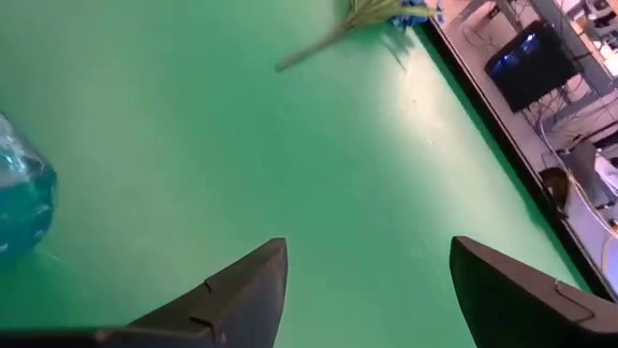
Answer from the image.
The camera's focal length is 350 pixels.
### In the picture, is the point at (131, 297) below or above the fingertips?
The point at (131, 297) appears below the fingertips in the picture.

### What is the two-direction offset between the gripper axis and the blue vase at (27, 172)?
The gripper should go 4.4 inches to the left and 0.9 inches up.

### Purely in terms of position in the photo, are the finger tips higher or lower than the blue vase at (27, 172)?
The finger tips are lower in the photo.

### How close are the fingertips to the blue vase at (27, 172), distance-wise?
That's about 4.5 inches.

